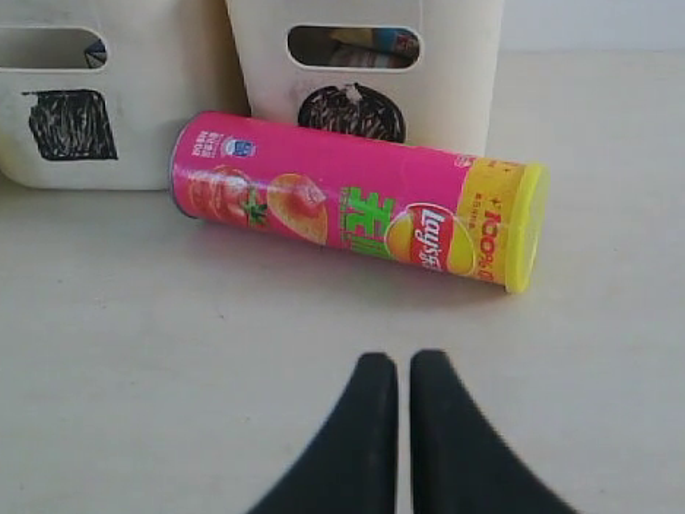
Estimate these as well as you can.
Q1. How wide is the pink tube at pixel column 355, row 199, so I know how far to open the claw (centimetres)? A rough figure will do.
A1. ~6 cm.

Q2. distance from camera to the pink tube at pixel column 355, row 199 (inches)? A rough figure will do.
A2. ~15 in.

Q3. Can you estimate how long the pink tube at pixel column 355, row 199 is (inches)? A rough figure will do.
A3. ~8 in.

